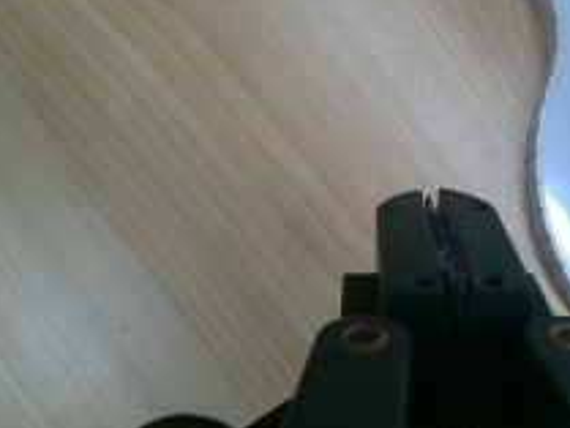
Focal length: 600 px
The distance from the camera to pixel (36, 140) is 25.7 cm.
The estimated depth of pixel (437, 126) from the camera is 22.0 cm.
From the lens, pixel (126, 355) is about 23.9 cm away.
